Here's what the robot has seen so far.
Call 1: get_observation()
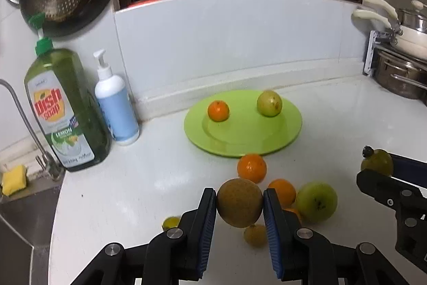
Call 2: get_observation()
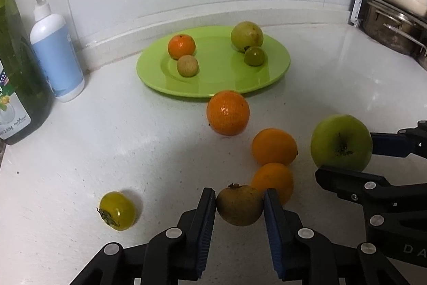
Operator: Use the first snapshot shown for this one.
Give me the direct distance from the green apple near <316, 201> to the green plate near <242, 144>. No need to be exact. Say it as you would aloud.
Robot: One hundred sixty-eight millimetres.
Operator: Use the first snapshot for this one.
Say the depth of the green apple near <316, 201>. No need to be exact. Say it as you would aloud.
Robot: Two hundred thirteen millimetres.
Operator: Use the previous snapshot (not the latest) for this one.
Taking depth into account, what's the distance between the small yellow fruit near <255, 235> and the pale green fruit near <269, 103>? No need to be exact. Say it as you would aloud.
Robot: Two hundred forty-nine millimetres.
